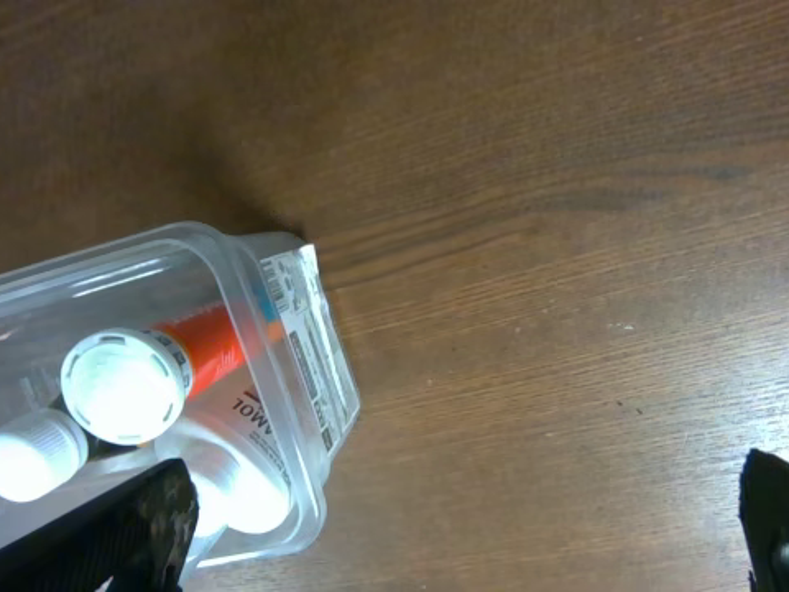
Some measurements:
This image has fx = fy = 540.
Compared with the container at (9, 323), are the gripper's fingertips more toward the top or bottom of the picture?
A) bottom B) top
A
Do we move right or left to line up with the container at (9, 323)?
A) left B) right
A
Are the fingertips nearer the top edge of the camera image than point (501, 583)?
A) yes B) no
A
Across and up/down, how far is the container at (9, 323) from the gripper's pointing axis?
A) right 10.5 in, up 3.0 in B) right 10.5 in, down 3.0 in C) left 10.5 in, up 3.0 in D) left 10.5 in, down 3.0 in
D
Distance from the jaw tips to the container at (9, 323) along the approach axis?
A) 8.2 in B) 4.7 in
A
